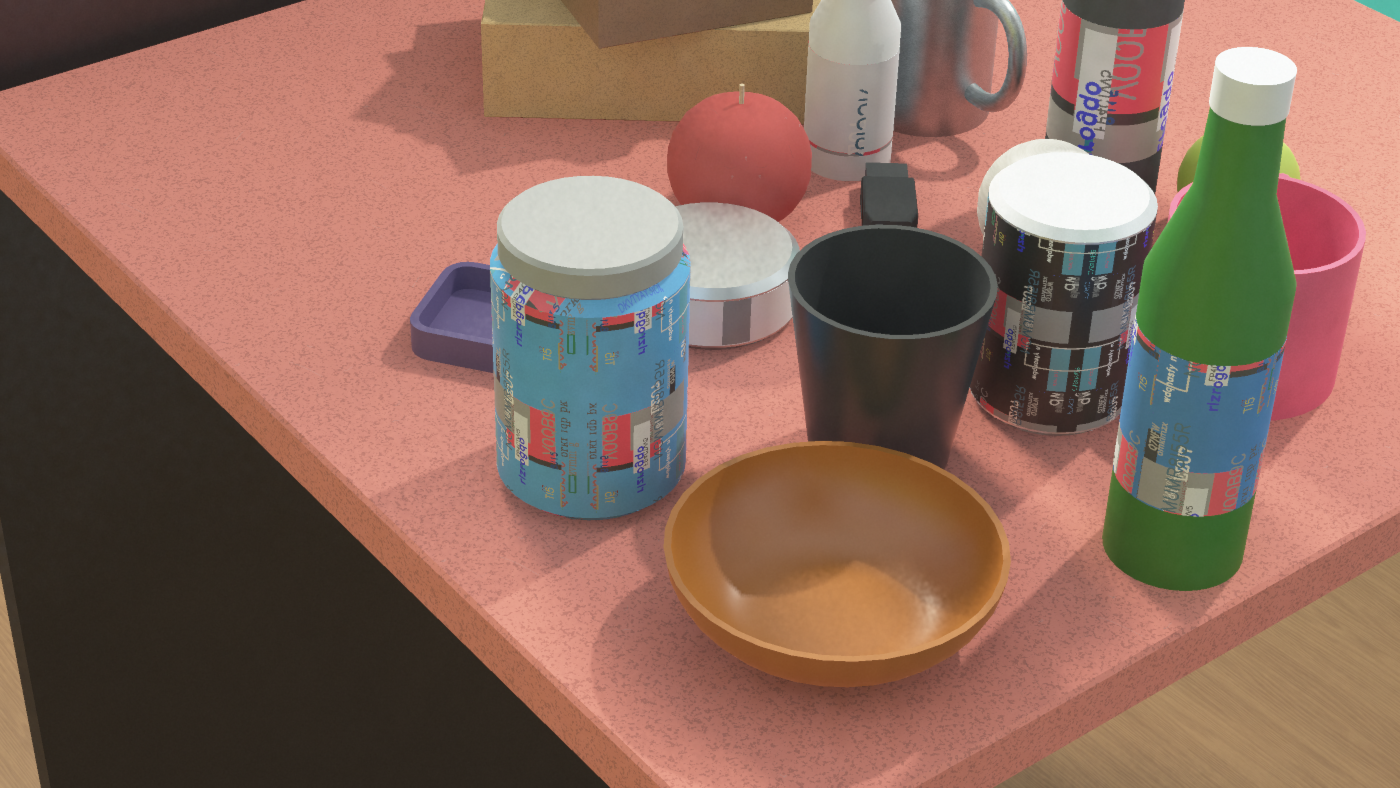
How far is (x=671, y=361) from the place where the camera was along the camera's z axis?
3.334 feet

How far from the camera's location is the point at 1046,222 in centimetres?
104.7

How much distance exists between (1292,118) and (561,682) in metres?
0.606

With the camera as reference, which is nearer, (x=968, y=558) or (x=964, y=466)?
(x=968, y=558)

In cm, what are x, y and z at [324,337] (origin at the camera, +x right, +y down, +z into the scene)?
(-17.8, -2.7, 115.8)

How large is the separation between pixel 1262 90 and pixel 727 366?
330mm

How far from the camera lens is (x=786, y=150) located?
3.952ft

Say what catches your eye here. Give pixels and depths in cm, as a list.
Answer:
- cup (885, 370): 101.8 cm
- mug (954, 64): 130.2 cm

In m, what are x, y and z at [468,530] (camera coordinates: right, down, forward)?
(-0.099, 0.058, 1.042)

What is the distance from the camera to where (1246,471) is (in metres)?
0.991

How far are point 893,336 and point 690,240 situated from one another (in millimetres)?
190

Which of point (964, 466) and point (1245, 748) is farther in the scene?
point (1245, 748)

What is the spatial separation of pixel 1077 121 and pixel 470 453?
0.361 meters

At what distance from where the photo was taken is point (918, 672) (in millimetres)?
947

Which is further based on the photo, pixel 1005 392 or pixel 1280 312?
pixel 1005 392

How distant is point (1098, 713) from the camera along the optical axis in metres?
0.987

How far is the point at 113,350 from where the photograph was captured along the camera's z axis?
150.1 centimetres

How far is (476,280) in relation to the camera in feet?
3.889
